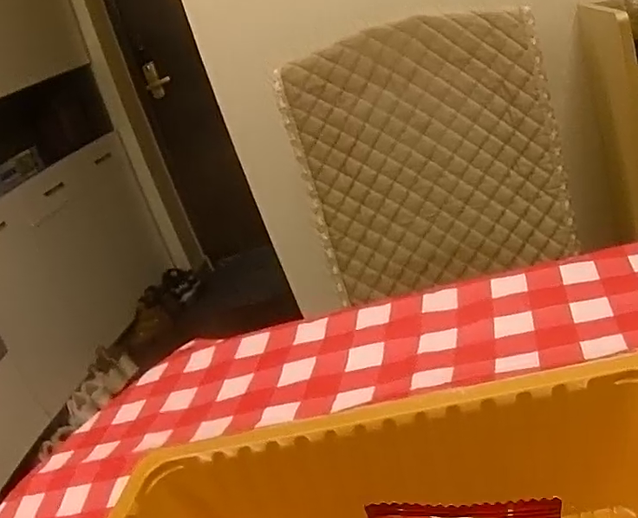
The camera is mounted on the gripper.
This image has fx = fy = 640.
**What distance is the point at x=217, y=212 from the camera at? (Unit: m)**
3.25 metres

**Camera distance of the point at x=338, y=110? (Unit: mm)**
1043 millimetres

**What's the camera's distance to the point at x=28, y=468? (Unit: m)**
2.06 metres

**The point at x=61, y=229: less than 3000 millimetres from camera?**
yes

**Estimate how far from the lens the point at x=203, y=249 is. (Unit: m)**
3.35 metres

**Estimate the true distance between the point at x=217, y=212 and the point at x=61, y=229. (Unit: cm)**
91 centimetres

